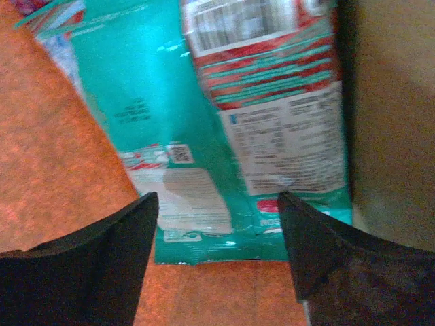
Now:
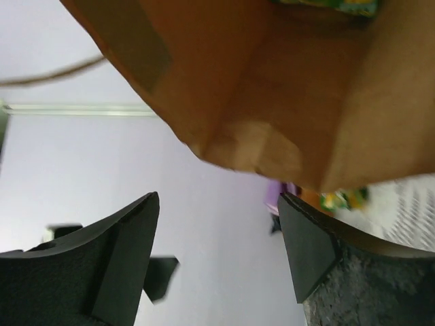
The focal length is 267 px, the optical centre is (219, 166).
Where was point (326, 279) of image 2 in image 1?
on the gripper
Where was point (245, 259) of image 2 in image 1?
out of view
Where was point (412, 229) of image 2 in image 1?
out of view
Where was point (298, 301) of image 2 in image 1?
on the gripper
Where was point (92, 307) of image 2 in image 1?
on the gripper
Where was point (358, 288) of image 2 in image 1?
on the gripper
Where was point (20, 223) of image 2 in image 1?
out of view
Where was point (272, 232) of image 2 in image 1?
out of view
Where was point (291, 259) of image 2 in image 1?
on the gripper
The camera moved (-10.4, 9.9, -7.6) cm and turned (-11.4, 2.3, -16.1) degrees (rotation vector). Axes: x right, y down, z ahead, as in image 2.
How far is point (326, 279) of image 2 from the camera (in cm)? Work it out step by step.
Match in image 1: it moves with the camera, so can't triangulate
Depth ≈ 8.5 cm
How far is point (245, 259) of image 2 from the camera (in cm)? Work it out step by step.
Match in image 1: out of view, so can't triangulate
Depth ≈ 67.8 cm
